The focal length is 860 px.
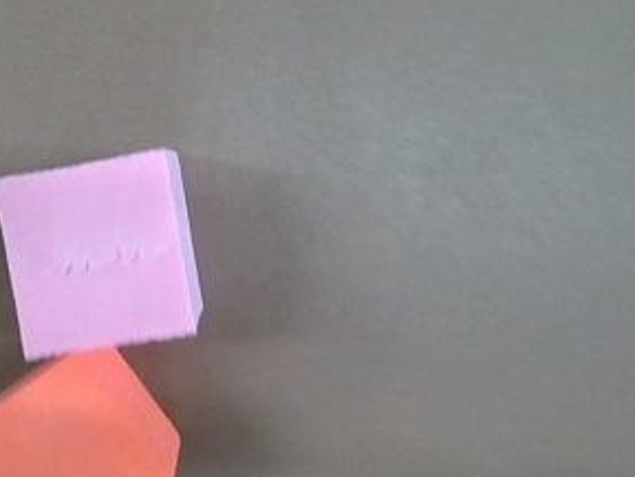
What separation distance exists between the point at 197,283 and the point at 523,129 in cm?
13.8

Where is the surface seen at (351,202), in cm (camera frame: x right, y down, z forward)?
(1.2, -1.4, 34.3)

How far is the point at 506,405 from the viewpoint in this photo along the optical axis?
35.5 centimetres

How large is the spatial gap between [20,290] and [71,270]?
0.062 ft

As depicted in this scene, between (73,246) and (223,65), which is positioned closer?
(73,246)

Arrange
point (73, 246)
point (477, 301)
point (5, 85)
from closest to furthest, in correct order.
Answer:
point (73, 246)
point (5, 85)
point (477, 301)

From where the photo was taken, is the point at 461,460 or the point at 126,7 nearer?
the point at 126,7

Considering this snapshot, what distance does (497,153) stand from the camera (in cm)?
34.6

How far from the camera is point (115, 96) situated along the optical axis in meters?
0.33

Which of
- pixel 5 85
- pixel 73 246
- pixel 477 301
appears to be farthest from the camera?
pixel 477 301

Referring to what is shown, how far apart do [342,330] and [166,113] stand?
0.11 meters

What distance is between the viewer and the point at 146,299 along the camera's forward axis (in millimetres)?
283

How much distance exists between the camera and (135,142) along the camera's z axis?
0.34m

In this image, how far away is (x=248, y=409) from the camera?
13.66 inches

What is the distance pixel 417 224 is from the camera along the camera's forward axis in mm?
346

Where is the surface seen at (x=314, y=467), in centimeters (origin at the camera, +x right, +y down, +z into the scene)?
(-0.1, 9.5, 35.1)

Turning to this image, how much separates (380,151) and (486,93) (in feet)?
0.15

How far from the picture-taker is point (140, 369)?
34.2cm

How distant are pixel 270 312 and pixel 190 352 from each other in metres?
0.04

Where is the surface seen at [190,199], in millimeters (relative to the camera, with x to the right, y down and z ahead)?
(-50, -15, 339)

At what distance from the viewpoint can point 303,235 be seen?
1.125 ft

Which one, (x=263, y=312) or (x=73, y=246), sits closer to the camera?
(x=73, y=246)

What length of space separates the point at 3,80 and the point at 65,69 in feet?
0.08
